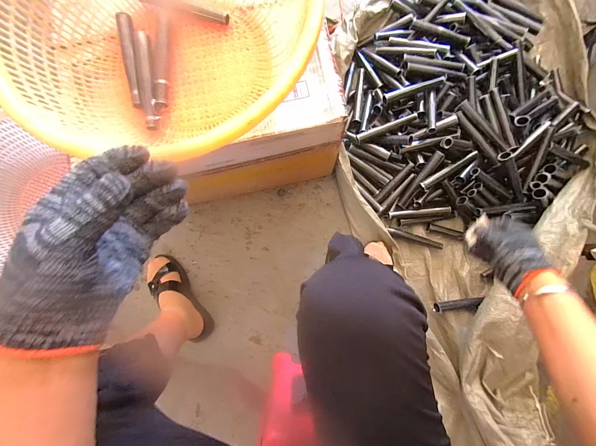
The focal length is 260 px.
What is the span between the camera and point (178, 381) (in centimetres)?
65.0

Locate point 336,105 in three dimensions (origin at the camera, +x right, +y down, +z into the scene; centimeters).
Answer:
(6.1, -18.5, 40.9)

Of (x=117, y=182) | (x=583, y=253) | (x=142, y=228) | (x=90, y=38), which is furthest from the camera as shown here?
(x=583, y=253)

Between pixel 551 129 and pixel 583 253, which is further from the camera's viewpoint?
pixel 551 129

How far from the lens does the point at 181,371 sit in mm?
654

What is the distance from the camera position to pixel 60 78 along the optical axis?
1.216 ft

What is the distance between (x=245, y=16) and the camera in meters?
0.42

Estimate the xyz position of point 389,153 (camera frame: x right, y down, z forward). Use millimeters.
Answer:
(221, -169, 627)

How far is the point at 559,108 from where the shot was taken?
635 mm

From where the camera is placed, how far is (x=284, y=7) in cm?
39.8

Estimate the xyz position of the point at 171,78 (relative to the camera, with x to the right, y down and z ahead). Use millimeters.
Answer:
(-199, -229, 410)

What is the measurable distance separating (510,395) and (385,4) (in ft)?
3.32

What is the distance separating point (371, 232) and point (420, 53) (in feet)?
1.47

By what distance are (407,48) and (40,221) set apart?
768 millimetres

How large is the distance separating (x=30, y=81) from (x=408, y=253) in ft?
2.48

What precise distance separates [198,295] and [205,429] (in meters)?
0.32

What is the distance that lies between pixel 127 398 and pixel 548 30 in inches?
46.75

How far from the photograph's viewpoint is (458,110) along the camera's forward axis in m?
0.61

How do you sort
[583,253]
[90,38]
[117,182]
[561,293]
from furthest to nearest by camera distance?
[583,253]
[90,38]
[561,293]
[117,182]

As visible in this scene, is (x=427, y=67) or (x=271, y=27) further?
(x=427, y=67)

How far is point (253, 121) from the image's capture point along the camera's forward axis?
0.28 m

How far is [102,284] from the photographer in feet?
0.62

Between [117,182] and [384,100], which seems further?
[384,100]
